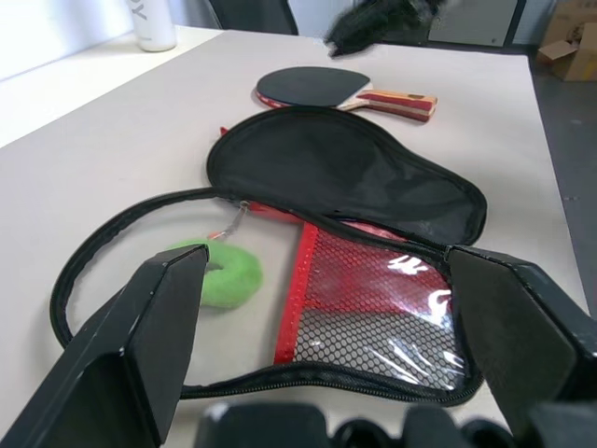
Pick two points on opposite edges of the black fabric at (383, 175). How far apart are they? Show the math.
Physical size ≈ 27.2 cm
Opposite edges: (223, 136), (485, 200)
Size in the image = √((485 - 223)² + (200 - 136)²) = 270 px
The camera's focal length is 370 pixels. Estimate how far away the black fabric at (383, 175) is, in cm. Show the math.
Depth = focal length × physical size / size in the image = 370 × 27.2 / 270 = 37.3 cm
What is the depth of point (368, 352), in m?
0.21
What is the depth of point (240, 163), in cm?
36.7
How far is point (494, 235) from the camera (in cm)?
29.6
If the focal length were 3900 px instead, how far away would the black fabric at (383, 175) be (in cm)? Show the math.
Depth = focal length × physical size / size in the image = 3900 × 27.2 / 270 = 392.9 cm
